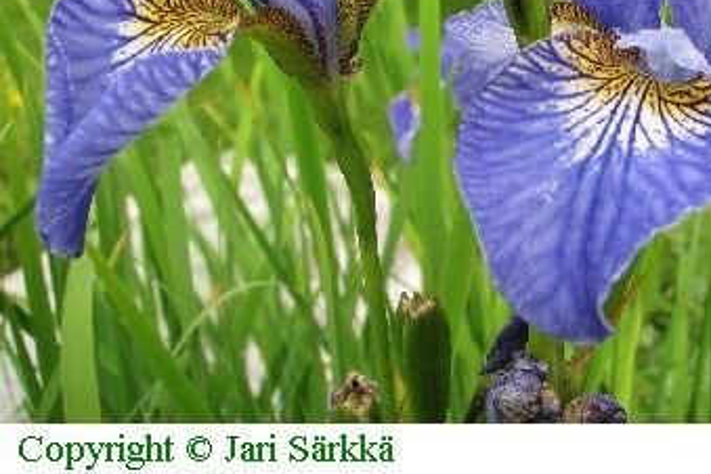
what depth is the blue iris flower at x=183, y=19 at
Around 13.1 in.

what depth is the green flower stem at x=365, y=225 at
Around 12.9 in.

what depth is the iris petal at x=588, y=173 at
Around 11.7 in.

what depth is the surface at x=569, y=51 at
Around 12.5 in.

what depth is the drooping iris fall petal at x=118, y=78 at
Around 12.1 in.

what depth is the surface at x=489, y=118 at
Around 11.8 in.

